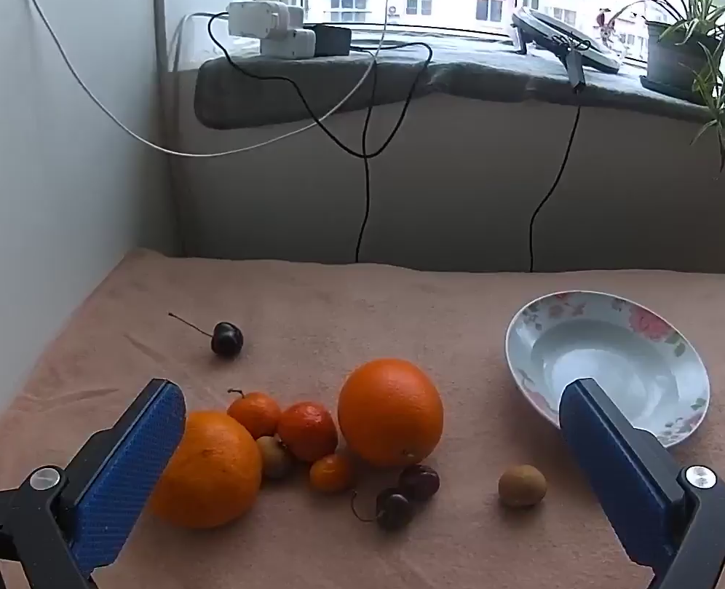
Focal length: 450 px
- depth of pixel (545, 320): 360 millimetres
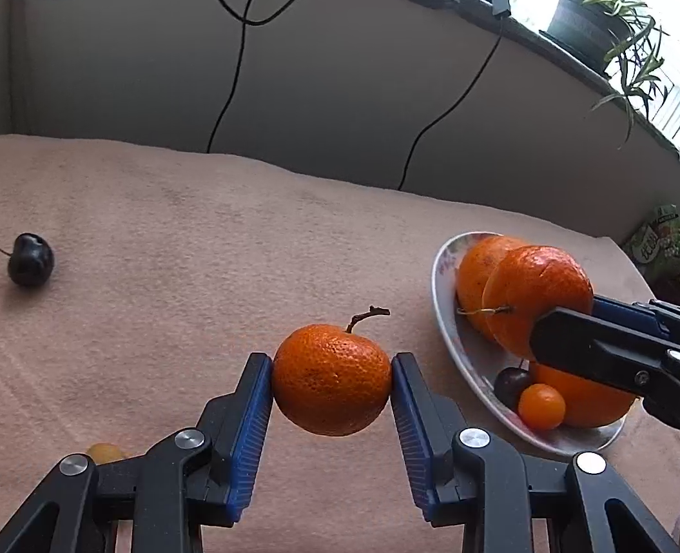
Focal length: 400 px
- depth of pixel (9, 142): 213 millimetres
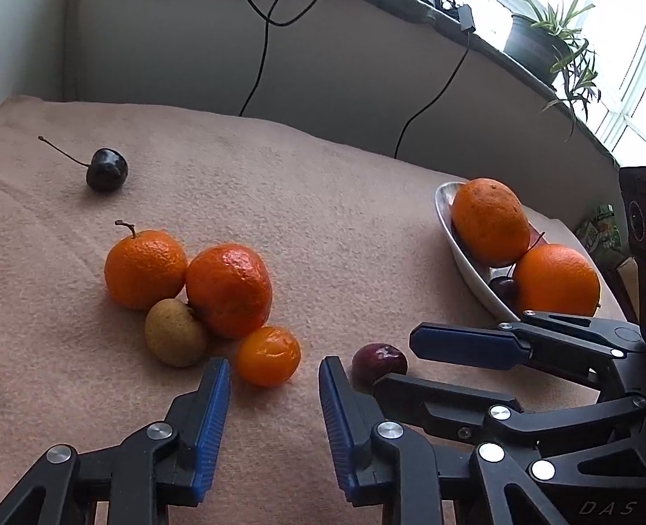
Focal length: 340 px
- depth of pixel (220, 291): 125 millimetres
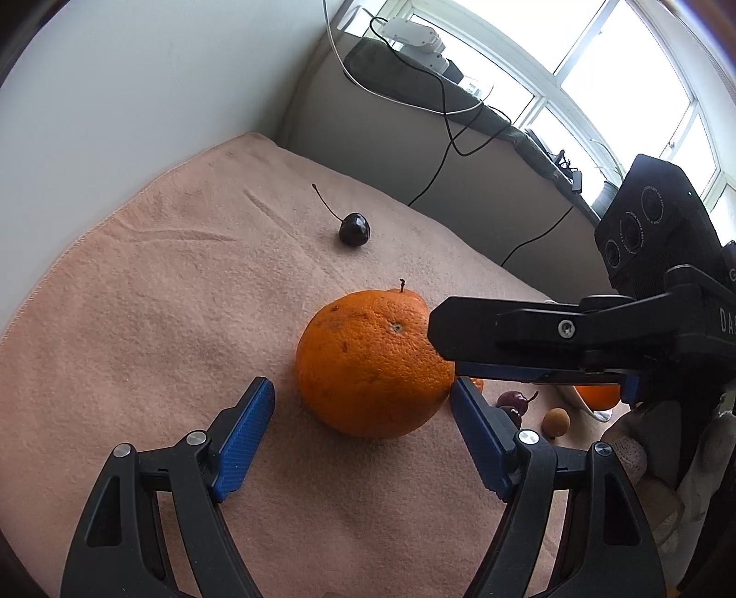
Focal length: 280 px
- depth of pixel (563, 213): 448 millimetres
